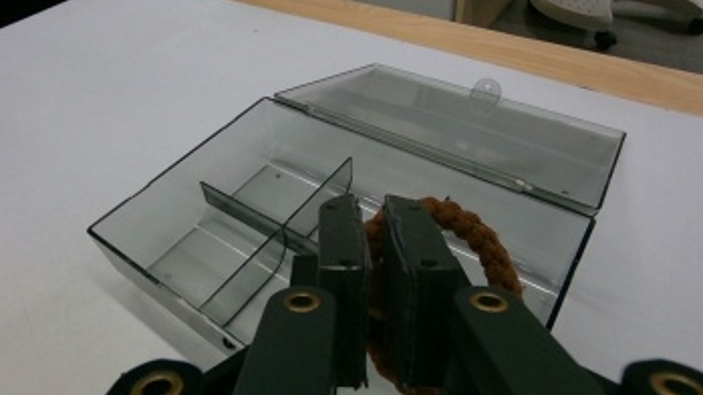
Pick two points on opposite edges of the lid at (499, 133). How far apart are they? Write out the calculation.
Physical size ≈ 19.5 cm
Edges: (338, 74), (608, 173)
Apparent size = √((608 − 338)² + (173 − 74)²) = 288 px
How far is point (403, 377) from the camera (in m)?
0.080
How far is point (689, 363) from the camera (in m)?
0.176
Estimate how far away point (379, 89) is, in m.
0.321
